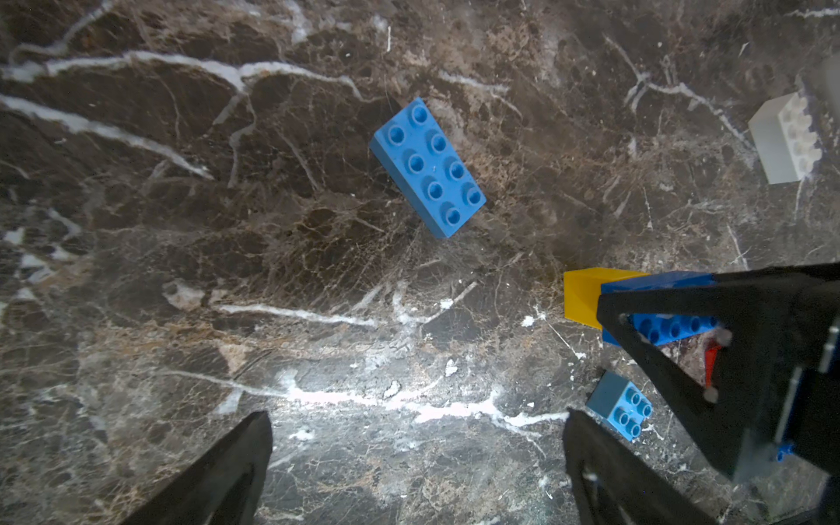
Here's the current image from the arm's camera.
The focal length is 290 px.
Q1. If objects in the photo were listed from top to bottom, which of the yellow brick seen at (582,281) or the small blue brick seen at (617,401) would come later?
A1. the small blue brick

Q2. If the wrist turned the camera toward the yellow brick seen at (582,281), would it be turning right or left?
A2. right

